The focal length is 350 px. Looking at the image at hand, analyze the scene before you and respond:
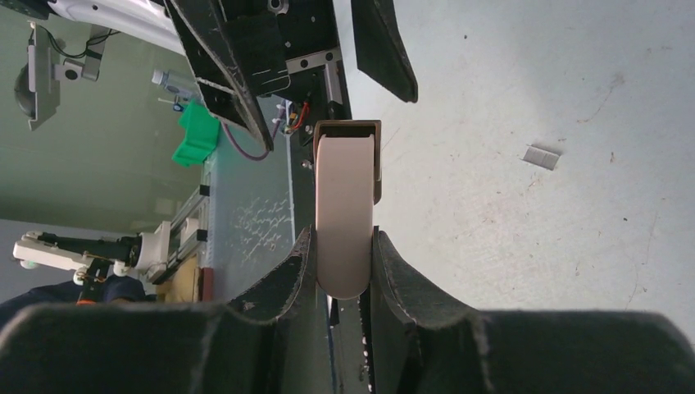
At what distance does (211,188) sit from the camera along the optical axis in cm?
89.4

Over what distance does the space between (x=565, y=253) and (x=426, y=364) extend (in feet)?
0.819

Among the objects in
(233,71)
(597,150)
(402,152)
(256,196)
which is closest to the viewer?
(233,71)

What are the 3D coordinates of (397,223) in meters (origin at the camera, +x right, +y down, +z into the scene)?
(0.051, 0.029, 0.389)

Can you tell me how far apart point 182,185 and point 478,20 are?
1.916 meters

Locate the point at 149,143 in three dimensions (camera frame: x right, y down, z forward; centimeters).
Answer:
(-98.8, -26.4, 172.5)

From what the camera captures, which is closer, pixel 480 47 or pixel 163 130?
pixel 480 47

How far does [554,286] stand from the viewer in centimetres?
25.6

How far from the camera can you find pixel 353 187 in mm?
135

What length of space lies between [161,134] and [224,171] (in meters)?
1.093

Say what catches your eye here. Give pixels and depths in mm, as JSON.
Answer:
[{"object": "green bin", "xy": [195, 136], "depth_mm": 897}, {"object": "stapler", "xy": [343, 204], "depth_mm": 135}]

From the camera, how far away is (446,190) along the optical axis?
0.346m

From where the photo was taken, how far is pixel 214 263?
77.9 cm

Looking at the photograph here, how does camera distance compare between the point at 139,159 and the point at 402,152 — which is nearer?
the point at 402,152

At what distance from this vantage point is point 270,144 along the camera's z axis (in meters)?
0.187

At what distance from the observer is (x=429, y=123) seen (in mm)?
379

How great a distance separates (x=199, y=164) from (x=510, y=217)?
92.0cm

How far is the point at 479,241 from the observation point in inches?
12.14
